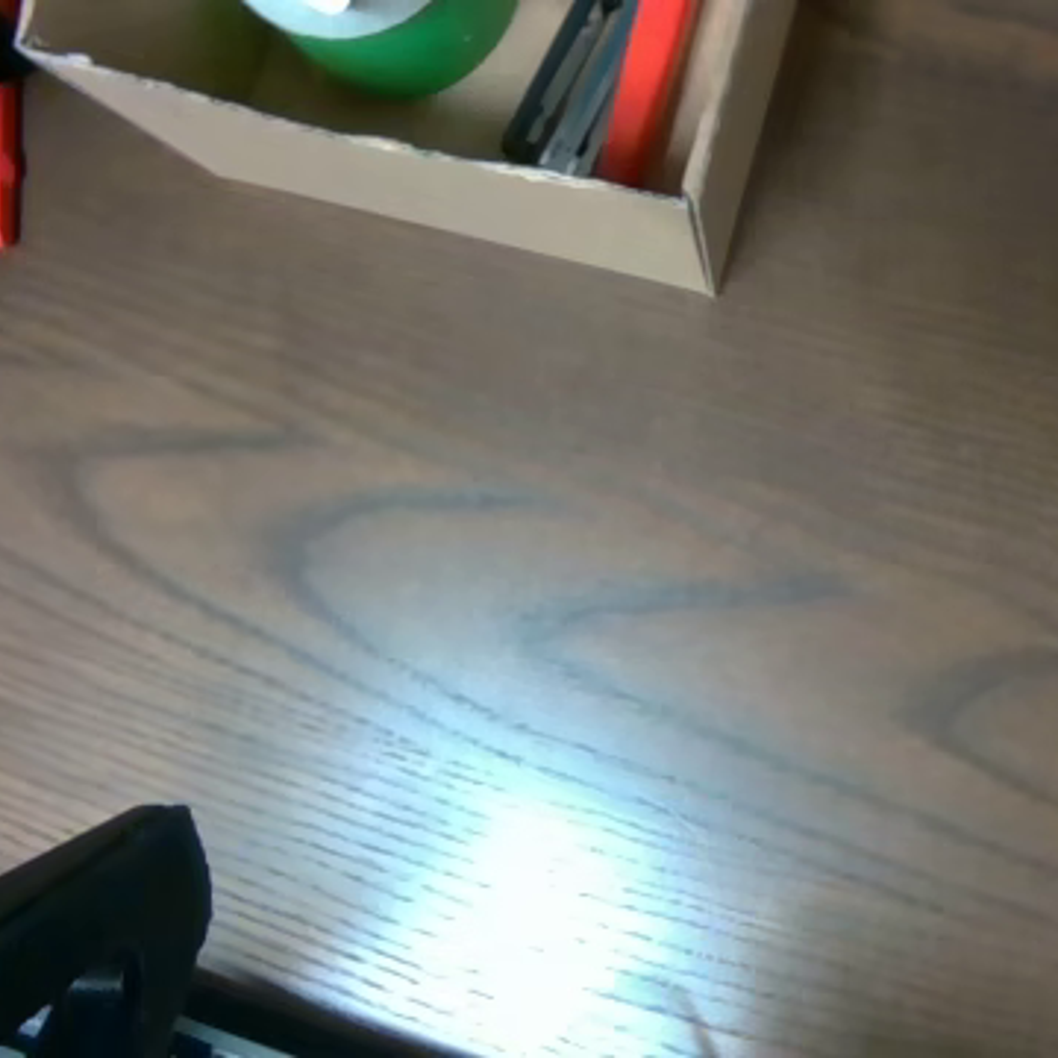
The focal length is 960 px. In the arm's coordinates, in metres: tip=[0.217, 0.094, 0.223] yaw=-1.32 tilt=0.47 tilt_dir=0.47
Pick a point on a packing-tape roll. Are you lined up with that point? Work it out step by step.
Packing-tape roll: pixel (357, 45)
Where the gripper would land: (729, 650)
Error right in the picture ≈ -0.116 m
Error up in the picture ≈ 0.190 m
Picture right, in the arm's axes = (cos(yaw), sin(yaw)) = (cos(-1.32), sin(-1.32)) = (0.248, -0.969)
Picture up, in the arm's axes = (-sin(yaw), cos(yaw)) = (0.969, 0.248)
Move = error right × picture right + error up × picture up = -0.116 × (0.248, -0.969) + 0.190 × (0.969, 0.248) = (0.155, 0.160) m
Target = tip + move = (0.217, 0.094) + (0.155, 0.160) = (0.372, 0.254) m
Distance to move = √(0.155² + 0.160²) = 0.223 m
Lined up (within 0.02 m)? 0.223 ≥ 0.02, so no
